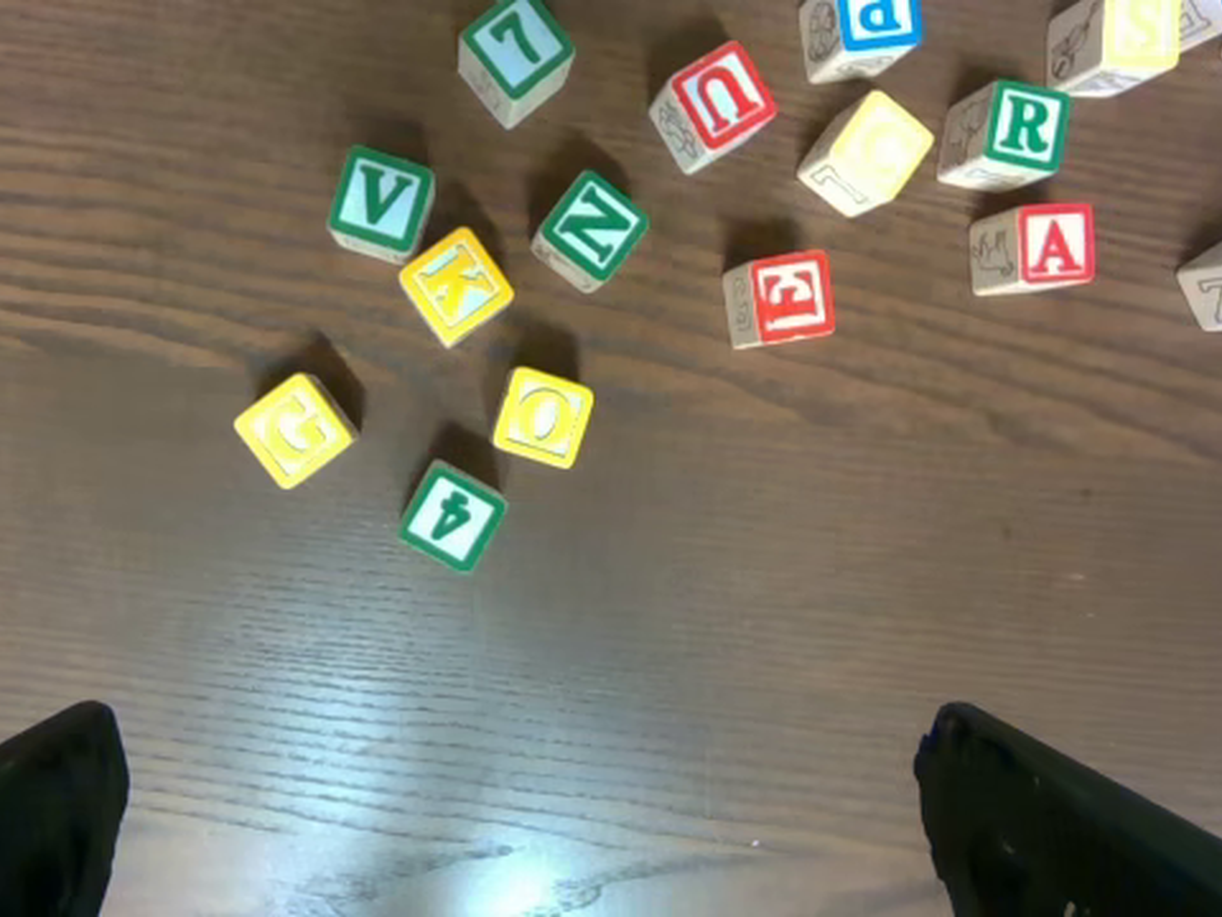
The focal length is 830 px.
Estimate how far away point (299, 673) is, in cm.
32.1
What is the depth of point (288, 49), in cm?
30.5
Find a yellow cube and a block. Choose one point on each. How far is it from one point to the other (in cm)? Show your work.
Yellow cube: pixel (454, 284), depth ≈ 28.6 cm
Block: pixel (716, 103), depth ≈ 29.0 cm
Gap in the image plane ≈ 11.2 cm
Depth gap = 29.0 - 28.6 = 0.4 cm
Straight-line distance = √(gap in the image plane² + depth gap²) = √(11.2² + 0.4²) = 11.2 cm
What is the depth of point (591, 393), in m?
0.293
